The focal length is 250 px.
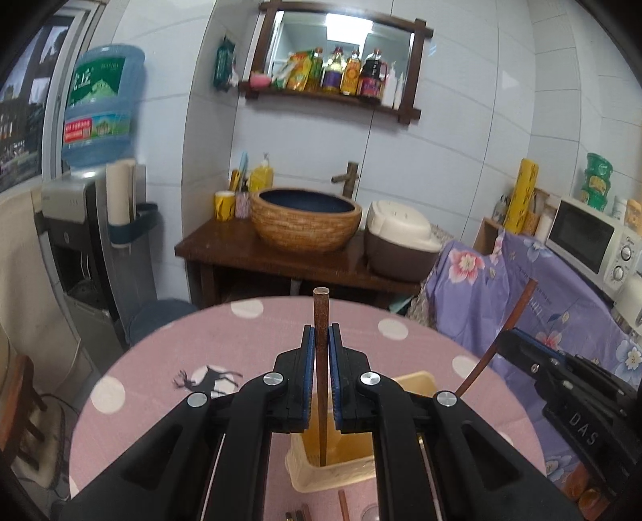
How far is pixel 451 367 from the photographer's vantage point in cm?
42.8

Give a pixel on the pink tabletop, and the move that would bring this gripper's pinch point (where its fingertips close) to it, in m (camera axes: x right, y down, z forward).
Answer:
[249,345], offset (-0.129, 0.102, 0.283)

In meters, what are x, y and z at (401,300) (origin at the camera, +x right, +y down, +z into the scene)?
(0.264, 0.105, 0.785)

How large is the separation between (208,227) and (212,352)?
611 mm

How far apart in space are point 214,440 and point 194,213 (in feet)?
2.90

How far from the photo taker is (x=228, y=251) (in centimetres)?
71.1

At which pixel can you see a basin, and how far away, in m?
(307,219), 0.675 m

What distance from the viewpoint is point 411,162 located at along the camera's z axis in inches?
38.60

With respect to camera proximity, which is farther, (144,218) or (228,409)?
(144,218)

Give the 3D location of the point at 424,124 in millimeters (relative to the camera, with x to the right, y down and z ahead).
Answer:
(457, -644, 889)

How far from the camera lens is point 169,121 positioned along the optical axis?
555 mm

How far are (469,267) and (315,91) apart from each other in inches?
33.89

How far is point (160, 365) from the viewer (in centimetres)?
32.2

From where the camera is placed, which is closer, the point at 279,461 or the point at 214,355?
the point at 279,461

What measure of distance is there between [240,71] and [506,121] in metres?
1.29

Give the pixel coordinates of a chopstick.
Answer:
[321, 361]

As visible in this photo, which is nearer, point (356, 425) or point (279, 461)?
point (356, 425)

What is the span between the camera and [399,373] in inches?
16.01

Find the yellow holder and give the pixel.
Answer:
(353, 477)

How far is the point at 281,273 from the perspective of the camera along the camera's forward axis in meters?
0.71

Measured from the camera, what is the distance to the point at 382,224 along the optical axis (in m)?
0.65
